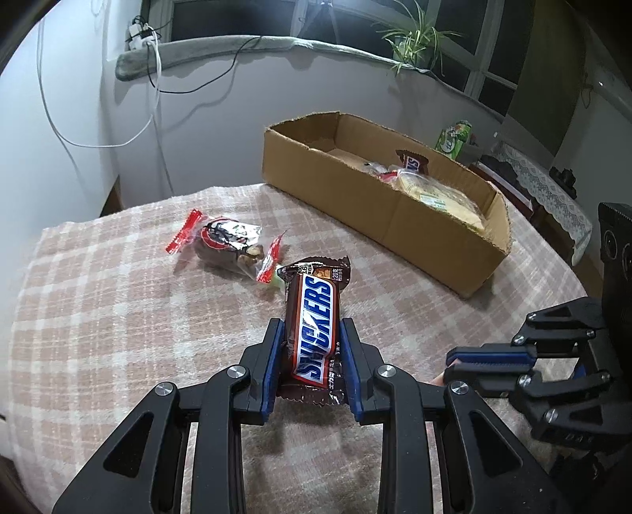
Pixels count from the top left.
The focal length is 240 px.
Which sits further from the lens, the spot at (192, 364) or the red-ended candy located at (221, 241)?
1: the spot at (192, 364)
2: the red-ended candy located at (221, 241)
2

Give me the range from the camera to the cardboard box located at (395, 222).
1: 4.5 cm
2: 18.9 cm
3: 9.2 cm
2

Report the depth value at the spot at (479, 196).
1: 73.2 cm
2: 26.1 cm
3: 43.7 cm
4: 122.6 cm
2

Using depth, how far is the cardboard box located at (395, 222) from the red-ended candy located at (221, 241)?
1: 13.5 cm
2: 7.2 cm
1

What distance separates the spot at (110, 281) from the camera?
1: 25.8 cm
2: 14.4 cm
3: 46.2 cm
2

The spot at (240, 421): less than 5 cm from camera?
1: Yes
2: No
2

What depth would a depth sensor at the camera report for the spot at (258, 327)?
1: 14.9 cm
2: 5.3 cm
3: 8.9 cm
1

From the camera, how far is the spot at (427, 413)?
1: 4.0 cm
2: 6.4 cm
2

